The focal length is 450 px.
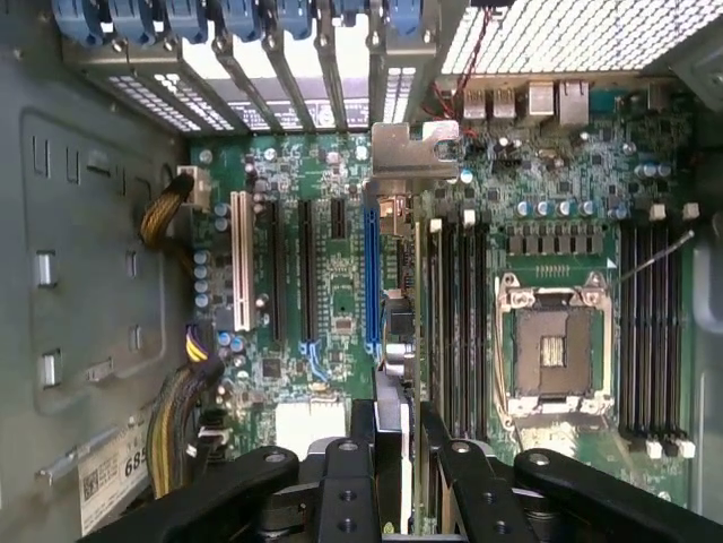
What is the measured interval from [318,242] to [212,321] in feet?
0.277

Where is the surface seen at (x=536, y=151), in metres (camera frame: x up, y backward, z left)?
(0.080, -0.280, -0.111)

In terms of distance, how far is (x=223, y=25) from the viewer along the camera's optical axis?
17.0 centimetres

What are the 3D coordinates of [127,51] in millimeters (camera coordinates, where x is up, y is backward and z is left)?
(89, -173, 92)

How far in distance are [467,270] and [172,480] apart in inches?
7.83

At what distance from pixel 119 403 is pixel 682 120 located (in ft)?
1.201

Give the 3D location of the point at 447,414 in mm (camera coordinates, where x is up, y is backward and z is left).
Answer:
(-88, -283, -56)

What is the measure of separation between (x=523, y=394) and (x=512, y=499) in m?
0.219

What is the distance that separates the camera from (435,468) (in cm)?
10.7

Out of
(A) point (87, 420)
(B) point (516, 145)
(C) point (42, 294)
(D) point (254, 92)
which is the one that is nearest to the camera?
(C) point (42, 294)

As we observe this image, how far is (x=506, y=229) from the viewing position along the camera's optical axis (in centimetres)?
28.3

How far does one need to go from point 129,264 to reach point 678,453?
33.6 cm

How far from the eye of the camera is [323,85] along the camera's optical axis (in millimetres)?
209

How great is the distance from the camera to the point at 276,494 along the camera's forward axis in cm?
9.4

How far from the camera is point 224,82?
0.201m

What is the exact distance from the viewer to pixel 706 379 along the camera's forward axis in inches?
10.80

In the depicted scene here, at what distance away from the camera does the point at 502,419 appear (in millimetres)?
285

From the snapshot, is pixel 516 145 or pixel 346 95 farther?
pixel 516 145

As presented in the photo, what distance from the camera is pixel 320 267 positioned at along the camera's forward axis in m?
0.286

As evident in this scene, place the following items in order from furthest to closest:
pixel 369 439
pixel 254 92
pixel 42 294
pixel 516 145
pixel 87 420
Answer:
pixel 516 145 → pixel 254 92 → pixel 87 420 → pixel 42 294 → pixel 369 439

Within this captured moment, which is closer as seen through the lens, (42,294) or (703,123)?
(42,294)

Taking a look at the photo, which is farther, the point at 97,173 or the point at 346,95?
the point at 346,95

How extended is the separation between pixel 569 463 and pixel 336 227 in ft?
0.659
